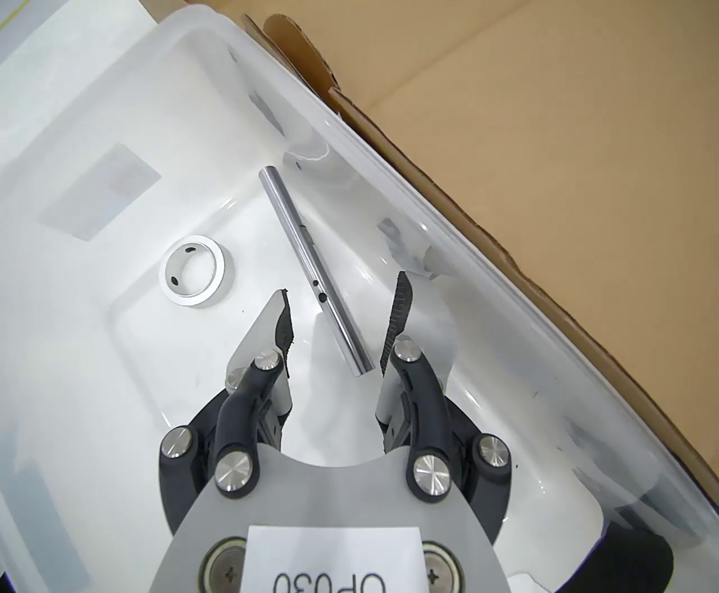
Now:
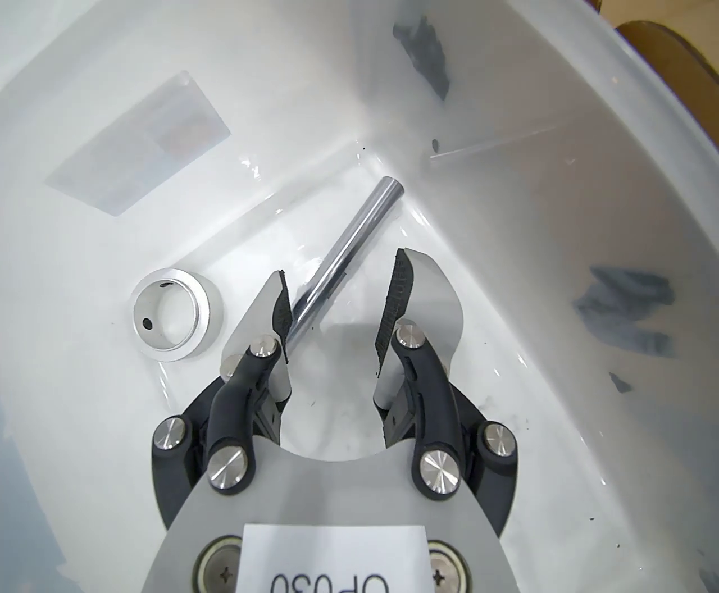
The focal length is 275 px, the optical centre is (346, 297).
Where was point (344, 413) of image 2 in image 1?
hidden
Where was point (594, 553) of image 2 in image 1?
hidden
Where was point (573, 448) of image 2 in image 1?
hidden
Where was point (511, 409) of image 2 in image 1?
hidden
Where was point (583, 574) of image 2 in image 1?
hidden
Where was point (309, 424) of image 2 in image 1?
hidden
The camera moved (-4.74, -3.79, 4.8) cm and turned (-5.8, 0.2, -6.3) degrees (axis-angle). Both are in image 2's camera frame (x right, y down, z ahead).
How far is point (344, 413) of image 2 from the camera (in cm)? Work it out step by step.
Same point in image 1: hidden, so can't triangulate
Estimated depth ~ 13.1 cm
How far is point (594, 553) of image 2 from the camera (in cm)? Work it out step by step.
Same point in image 1: hidden, so can't triangulate
Estimated depth ~ 11.3 cm
